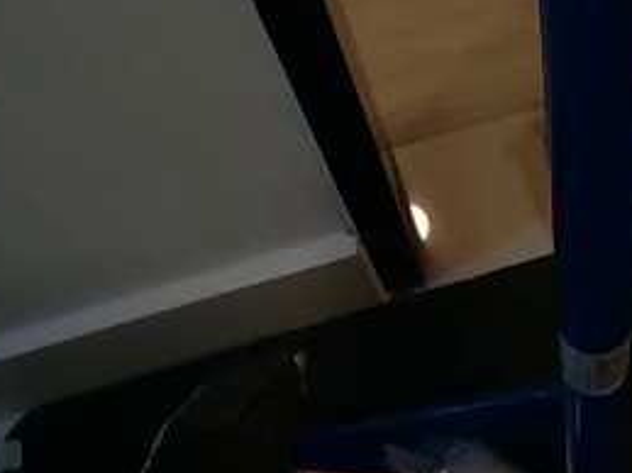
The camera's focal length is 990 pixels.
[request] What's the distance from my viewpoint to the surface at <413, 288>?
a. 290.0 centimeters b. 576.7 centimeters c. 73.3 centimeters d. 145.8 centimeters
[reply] c.
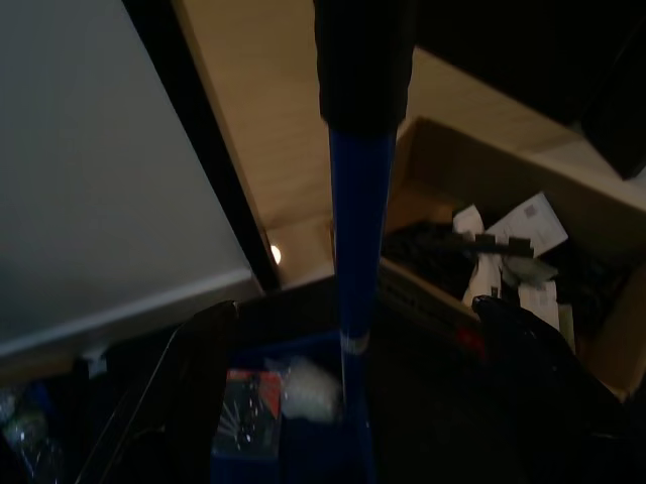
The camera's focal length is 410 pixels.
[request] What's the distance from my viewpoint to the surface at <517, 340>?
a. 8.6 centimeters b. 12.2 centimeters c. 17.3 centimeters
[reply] a.
